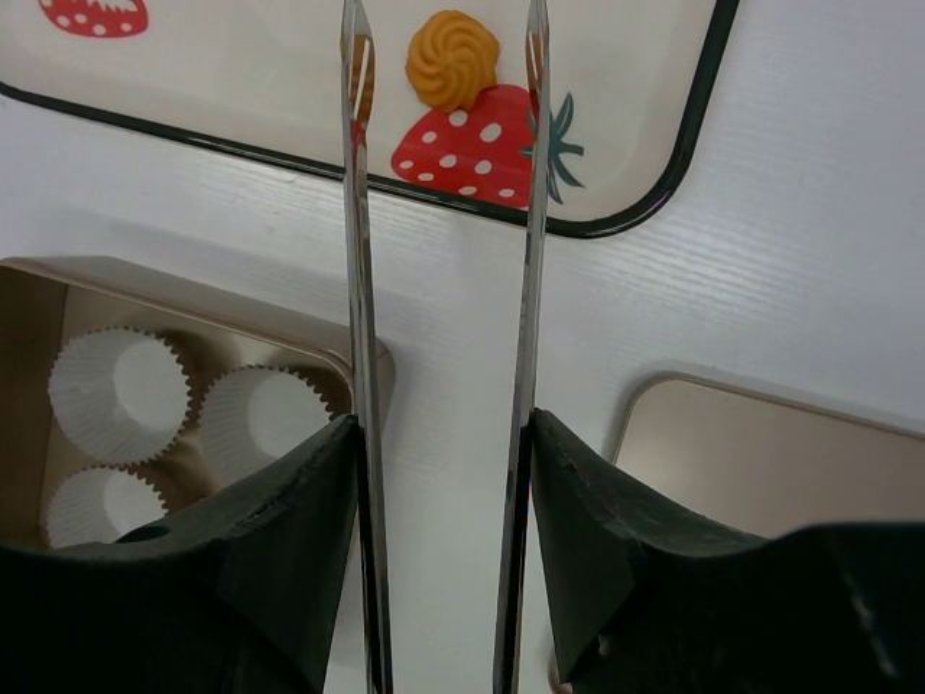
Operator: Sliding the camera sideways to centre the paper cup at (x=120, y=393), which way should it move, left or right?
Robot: Left.
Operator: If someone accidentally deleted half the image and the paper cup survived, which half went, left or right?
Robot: Right.
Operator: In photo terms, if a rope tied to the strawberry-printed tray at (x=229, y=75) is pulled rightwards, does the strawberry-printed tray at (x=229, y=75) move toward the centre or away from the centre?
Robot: Toward the centre.
